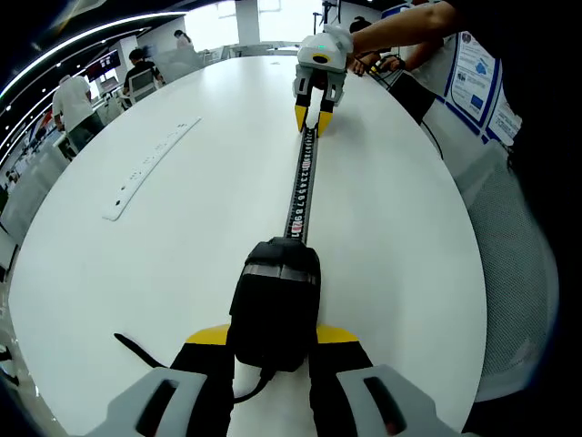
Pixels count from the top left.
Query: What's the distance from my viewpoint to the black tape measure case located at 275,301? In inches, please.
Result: About 3.5 in.
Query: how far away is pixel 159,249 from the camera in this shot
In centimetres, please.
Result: About 19.2 cm.
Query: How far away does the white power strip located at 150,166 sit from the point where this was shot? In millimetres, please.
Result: About 278 mm.
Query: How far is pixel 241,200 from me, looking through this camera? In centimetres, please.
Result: About 22.7 cm.
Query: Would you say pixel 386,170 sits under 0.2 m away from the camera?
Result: No.
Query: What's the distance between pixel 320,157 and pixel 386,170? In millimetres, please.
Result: About 109 mm.
